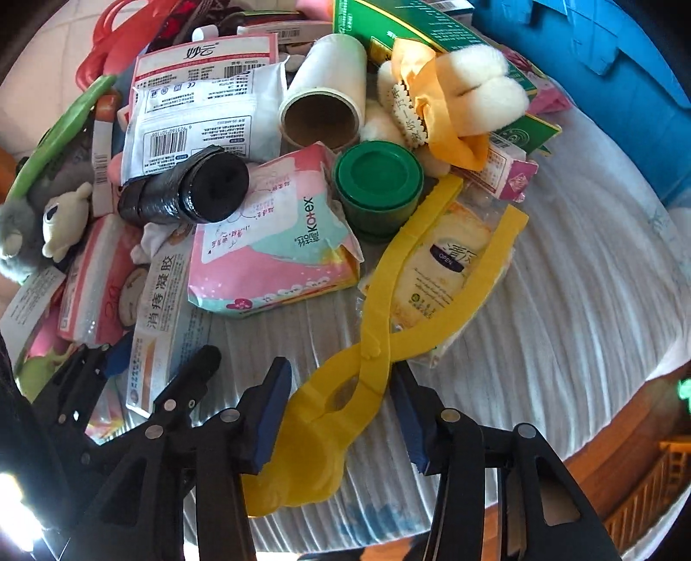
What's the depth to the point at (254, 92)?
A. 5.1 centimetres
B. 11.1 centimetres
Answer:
B.
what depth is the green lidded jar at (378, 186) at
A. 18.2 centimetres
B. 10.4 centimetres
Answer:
B.
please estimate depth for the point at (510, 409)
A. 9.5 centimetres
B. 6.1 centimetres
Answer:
A.
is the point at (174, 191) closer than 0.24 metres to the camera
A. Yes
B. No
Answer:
A.
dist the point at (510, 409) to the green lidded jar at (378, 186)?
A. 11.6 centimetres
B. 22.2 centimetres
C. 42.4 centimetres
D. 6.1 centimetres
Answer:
A.
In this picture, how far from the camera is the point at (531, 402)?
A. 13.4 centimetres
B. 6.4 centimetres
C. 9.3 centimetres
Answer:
C.
